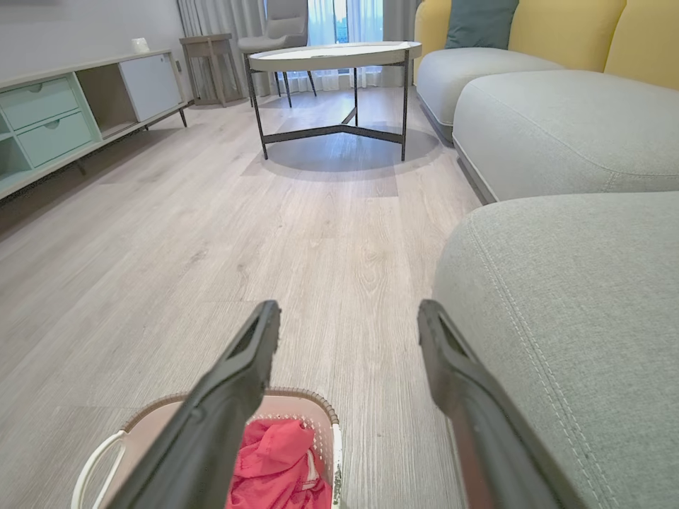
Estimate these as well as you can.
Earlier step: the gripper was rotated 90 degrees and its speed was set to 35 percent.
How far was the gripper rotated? The gripper was rotated 90 degrees.
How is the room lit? The room is brightly and fairly evenly lit.
How far does the spot at (18, 56) lie from the point of view of this shot? (Unit: feet) A rough figure will do. Reply in plain English. Maybe 6 ft.
I want to know how far the low pale-green cabinet seen at (1, 141) is from the camera. (Unit: feet) A rough figure will do. Reply in plain English. Estimated at 4 ft.
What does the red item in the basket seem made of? It seems to be made of soft fabric.
Estimate the extra distance from the camera to the spot at (349, 165) compared with the basket seen at (301, 403). (Unit: feet) A rough figure will do. Reply in plain English. Close to 4 ft.
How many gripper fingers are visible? Two gripper fingers
